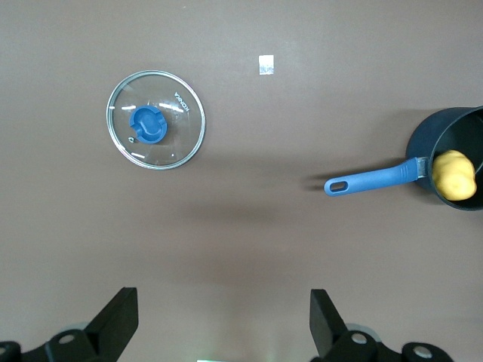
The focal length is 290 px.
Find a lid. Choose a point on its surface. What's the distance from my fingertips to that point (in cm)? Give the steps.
Where the fingertips would meet: at (225, 294), depth ≈ 16.4 cm
Lid: at (155, 115), depth ≈ 46.5 cm
Ahead = object depth − fingertip depth = 46.5 − 16.4 = 30.1 cm
Right of the fingertips ≈ -13.1 cm
Down from the fingertips ≈ -17.3 cm
Total distance = √(ahead² + right² + down²) = √(30.1² + (-13.1)² + (-17.3)²) = 37.1 cm
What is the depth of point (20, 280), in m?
0.606
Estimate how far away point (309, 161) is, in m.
0.539
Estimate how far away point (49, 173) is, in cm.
54.2
